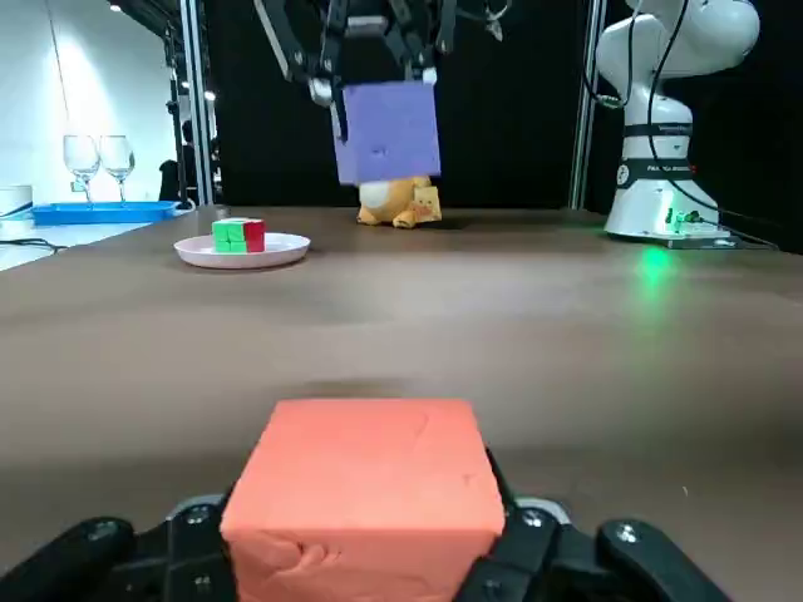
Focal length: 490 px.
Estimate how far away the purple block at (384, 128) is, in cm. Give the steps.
Real size ≈ 7.7 cm
Endpoints: (380, 82), (389, 180)
Size in the image = √((389 - 380)² + (180 - 82)²) = 98 px
Distance from the camera = focal length · real size / size in the image = 490 · 7.7 / 98 = 38.5 cm
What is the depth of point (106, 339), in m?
0.376
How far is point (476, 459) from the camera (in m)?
0.117
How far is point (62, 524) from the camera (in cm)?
18.4
